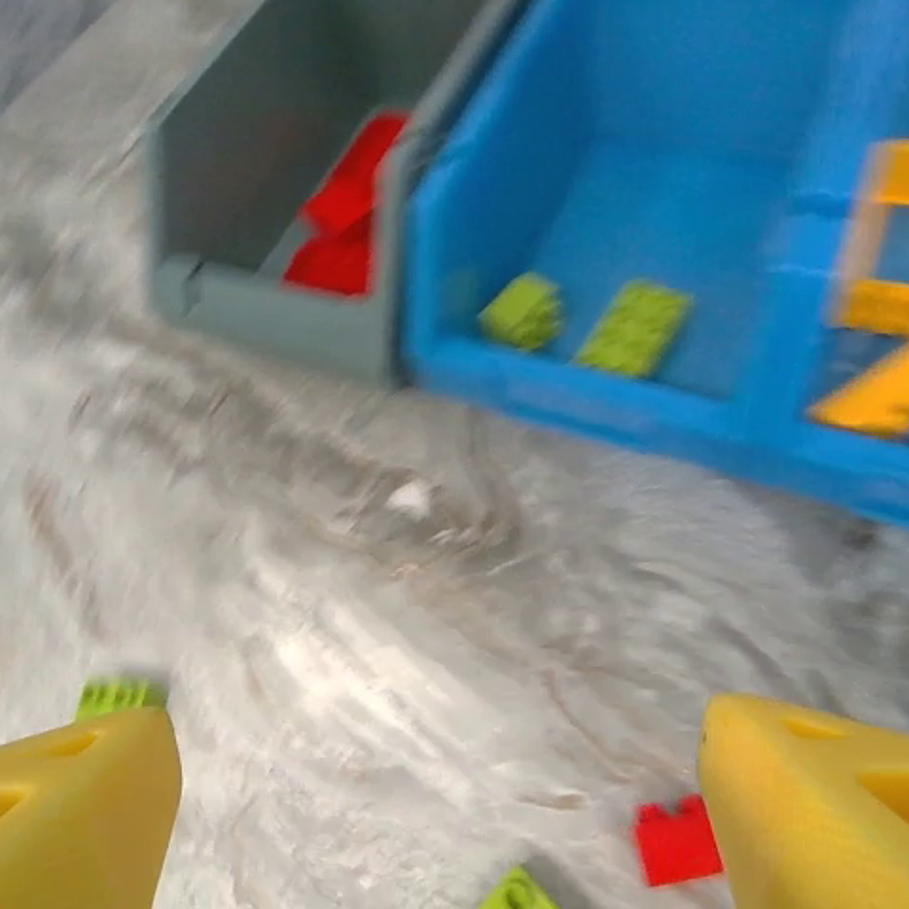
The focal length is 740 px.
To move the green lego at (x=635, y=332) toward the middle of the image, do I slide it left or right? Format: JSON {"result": "left"}
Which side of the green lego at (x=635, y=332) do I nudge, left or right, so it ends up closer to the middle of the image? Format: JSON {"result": "right"}
